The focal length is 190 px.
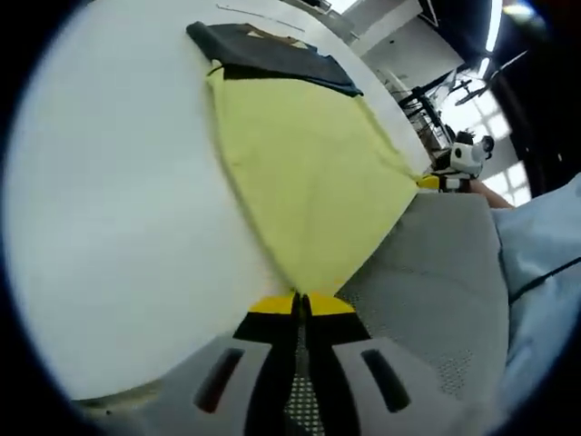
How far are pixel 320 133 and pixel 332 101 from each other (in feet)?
0.373

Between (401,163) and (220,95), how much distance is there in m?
0.344

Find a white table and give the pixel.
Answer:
(109, 209)

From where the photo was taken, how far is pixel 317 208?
0.535 ft

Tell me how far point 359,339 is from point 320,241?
96 millimetres

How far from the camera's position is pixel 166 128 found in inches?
4.31

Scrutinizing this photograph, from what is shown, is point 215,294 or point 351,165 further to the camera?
point 351,165

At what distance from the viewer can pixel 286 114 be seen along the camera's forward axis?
0.180 meters

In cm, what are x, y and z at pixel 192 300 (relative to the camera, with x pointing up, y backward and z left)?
(-5.1, -9.2, 6.3)

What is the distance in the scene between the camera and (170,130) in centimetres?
11.1

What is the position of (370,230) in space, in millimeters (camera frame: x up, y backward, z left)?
(-18, -199, -79)

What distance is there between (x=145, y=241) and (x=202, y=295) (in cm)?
4.8

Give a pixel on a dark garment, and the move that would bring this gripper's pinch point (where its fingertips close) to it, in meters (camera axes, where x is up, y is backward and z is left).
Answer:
(268, 53), offset (0.290, -0.085, 0.044)

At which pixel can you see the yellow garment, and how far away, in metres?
(309, 186), 0.165 metres

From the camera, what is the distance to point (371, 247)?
19.2 cm

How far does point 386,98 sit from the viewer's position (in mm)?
548

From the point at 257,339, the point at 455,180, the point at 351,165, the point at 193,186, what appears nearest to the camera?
the point at 257,339

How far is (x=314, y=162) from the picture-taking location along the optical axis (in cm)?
17.9

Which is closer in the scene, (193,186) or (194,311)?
(194,311)

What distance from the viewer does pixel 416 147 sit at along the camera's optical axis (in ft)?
1.761
